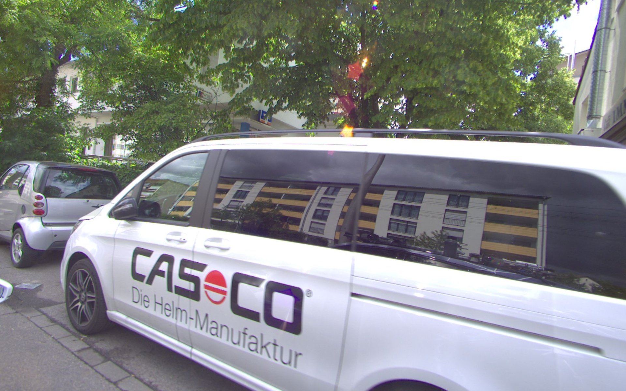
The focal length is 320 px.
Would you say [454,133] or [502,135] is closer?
[502,135]

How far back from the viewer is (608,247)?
1.24m

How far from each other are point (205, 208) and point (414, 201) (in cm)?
147

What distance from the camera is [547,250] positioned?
1.31 meters

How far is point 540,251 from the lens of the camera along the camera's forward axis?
4.31 ft

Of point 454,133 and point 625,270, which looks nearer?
point 625,270

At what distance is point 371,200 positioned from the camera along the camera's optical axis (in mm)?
1683

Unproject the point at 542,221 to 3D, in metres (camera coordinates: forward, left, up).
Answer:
(1.33, -0.94, -0.07)

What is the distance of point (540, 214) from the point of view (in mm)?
1349

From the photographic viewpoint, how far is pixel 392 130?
5.93ft

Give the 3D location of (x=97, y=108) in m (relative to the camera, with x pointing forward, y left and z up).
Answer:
(7.68, 5.18, 2.21)

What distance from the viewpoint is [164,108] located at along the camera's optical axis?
7.41 meters

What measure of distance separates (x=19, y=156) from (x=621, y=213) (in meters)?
11.2

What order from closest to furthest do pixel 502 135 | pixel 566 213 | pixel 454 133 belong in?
1. pixel 566 213
2. pixel 502 135
3. pixel 454 133

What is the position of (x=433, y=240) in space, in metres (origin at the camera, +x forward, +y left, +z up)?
(1.52, -0.56, -0.16)

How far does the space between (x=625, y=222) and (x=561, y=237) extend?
0.74 ft

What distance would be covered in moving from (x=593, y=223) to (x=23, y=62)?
819 cm

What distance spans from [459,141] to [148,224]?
236 cm

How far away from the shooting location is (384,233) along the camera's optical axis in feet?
5.38

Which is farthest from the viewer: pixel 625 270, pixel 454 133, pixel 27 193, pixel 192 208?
pixel 27 193

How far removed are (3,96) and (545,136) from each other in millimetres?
10486

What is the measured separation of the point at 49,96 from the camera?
32.0 feet

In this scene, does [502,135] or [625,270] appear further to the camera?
[502,135]
